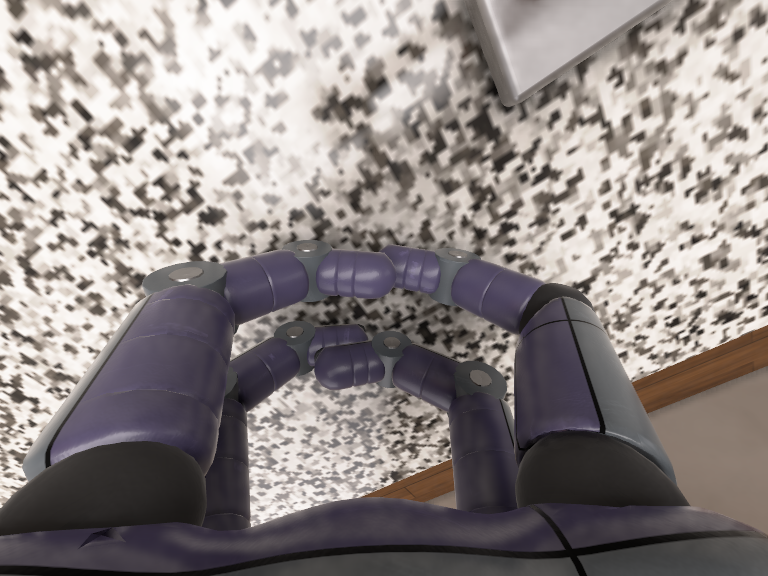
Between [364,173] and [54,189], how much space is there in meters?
0.128

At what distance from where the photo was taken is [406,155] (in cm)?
11.4

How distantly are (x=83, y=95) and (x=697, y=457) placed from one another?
2.162m

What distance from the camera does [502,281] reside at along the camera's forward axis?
96mm

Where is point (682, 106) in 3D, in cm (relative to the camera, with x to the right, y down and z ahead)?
(11.9, -7.2, 11.0)

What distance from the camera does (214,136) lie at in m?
0.108

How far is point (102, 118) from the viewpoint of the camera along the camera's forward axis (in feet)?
0.343

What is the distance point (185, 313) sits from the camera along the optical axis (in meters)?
0.065

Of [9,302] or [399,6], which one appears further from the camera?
[9,302]

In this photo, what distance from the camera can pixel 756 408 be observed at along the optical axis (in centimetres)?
131.5

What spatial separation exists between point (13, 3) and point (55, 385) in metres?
0.175

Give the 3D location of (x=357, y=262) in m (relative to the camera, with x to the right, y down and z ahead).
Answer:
(-0.010, -0.010, 0.104)

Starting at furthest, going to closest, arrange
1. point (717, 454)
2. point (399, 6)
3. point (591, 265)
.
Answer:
point (717, 454) → point (591, 265) → point (399, 6)

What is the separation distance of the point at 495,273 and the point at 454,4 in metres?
0.093

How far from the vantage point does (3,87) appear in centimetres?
9.9

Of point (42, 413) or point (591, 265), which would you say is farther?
point (42, 413)

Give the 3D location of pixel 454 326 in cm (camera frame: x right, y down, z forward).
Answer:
(3.8, 2.1, 15.1)

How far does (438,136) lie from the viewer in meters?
0.112

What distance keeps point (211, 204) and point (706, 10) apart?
0.655ft

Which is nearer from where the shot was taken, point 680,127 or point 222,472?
point 222,472

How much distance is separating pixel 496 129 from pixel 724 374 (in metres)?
2.209

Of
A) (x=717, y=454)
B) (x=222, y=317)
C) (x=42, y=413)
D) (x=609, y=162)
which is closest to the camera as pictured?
(x=222, y=317)

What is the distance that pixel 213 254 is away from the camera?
12.9 centimetres
